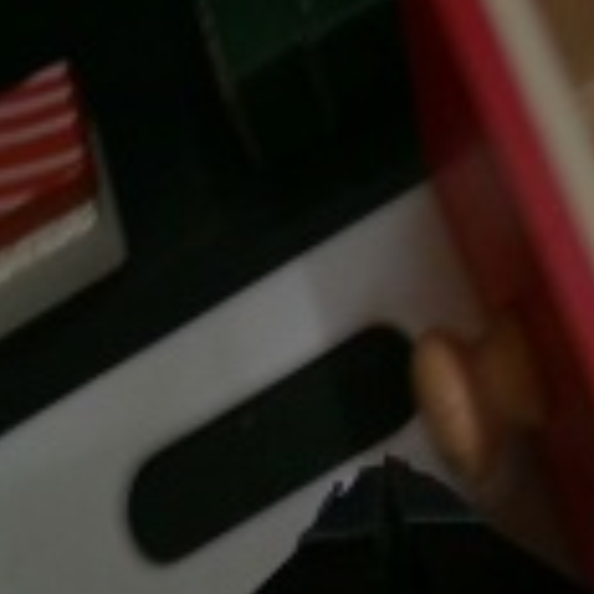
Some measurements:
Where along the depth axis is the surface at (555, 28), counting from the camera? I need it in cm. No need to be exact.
18
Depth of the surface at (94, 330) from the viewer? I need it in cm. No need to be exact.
23
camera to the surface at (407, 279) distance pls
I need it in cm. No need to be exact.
21
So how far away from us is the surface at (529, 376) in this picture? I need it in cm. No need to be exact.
14
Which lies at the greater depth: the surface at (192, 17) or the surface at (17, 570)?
surface at (192, 17)
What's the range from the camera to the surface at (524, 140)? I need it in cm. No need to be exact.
11
